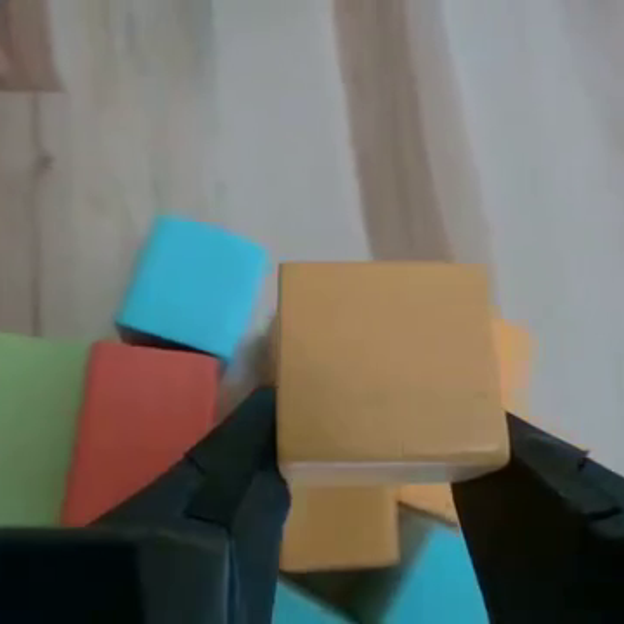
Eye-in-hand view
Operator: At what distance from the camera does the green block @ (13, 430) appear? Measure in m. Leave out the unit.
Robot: 0.136
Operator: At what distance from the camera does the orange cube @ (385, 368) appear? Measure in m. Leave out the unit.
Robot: 0.080
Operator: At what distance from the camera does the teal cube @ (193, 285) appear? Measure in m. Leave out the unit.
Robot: 0.136
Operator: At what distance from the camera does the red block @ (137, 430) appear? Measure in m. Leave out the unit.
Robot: 0.125
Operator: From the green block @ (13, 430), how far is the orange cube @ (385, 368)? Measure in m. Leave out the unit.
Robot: 0.103
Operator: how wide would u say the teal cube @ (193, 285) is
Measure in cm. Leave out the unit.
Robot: 3.0
